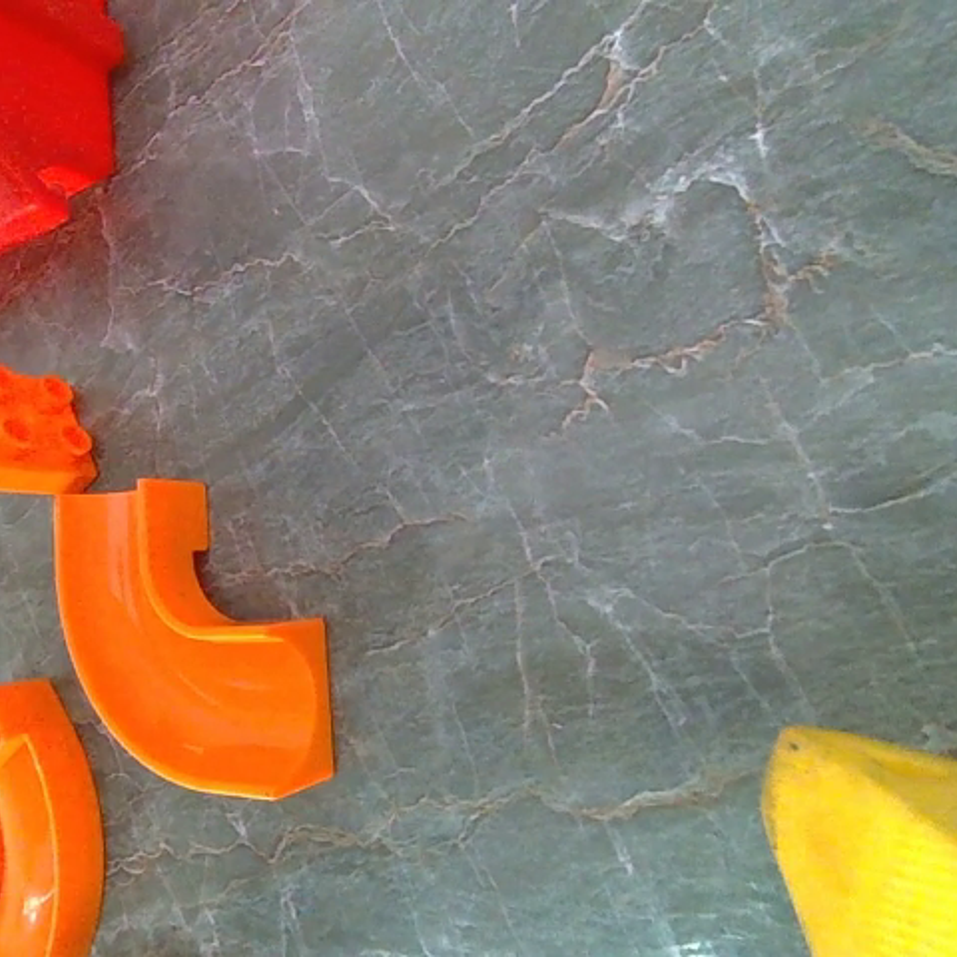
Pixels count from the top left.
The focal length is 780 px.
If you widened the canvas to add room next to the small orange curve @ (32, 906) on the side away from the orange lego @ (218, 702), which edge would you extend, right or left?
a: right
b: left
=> b
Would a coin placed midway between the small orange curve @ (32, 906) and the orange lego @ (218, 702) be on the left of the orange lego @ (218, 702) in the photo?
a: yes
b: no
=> a
